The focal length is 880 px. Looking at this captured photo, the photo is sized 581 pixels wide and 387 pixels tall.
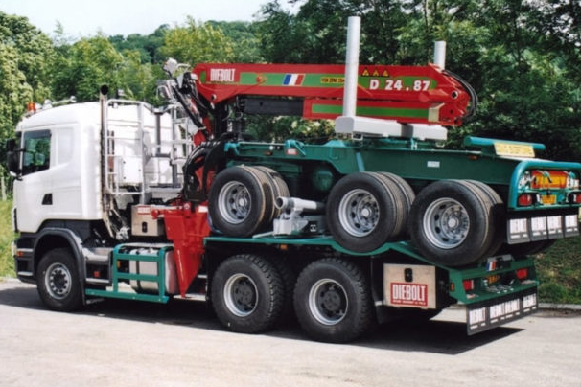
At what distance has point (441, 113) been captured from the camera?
37.8 feet

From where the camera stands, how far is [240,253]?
1171 cm

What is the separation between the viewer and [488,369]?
9.14m

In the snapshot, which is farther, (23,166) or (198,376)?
(23,166)

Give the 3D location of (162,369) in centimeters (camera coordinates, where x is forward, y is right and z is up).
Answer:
(906, -132, -181)

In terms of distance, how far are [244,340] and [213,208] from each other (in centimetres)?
183

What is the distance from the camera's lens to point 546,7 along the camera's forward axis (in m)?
17.4

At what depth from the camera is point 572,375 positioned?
29.0 ft

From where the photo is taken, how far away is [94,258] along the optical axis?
1326 cm

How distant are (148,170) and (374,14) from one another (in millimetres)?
7642

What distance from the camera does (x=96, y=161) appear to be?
1321cm

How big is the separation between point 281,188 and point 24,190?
16.1 feet

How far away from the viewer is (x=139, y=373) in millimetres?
8862

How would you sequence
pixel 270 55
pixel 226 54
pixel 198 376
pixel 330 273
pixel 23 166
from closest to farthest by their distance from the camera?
pixel 198 376 < pixel 330 273 < pixel 23 166 < pixel 270 55 < pixel 226 54

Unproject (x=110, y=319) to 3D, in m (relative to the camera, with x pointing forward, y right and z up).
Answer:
(12.94, -2.65, -1.86)

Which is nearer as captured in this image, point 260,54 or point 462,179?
point 462,179

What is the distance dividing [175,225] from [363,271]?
3247 mm

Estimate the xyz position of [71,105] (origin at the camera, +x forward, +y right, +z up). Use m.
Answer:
(13.70, -3.41, 1.37)

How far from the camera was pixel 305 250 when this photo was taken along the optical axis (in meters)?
11.2

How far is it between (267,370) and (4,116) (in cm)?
2944

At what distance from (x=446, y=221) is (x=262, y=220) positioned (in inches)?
95.0

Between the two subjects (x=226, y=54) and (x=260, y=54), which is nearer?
(x=260, y=54)

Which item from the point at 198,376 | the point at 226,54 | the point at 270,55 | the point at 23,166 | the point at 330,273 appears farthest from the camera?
the point at 226,54
